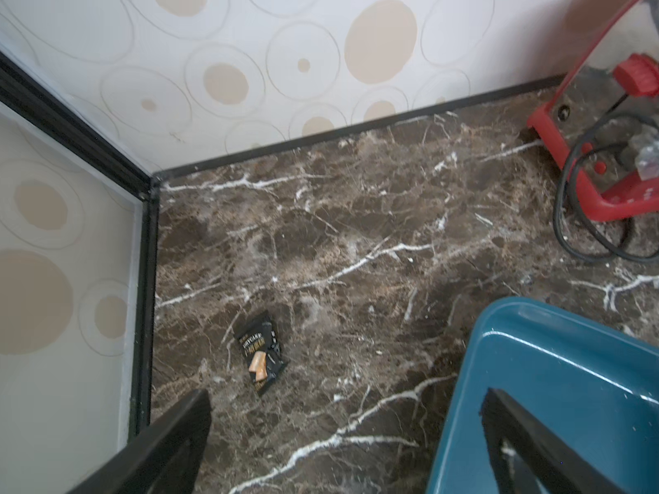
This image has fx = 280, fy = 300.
Q: distance camera the small black packet seen at (260, 352)
Answer in a sentence.
A: From the viewpoint of this photo, the small black packet seen at (260, 352) is 0.336 m away.
Q: What is the distance between the camera and the point at (270, 63)? Answer in a sentence.
A: The camera sees the point at (270, 63) at a depth of 0.384 m.
Q: Does the point at (95, 229) or the point at (86, 48) sit farther from the camera? Answer in a sentence.
A: Of the point at (95, 229) and the point at (86, 48), the camera is farther from the point at (95, 229).
Q: What's the distance to the point at (616, 241) from the camera position? Answer in a sentence.
A: Relative to the camera, the point at (616, 241) sits at a depth of 0.339 m.
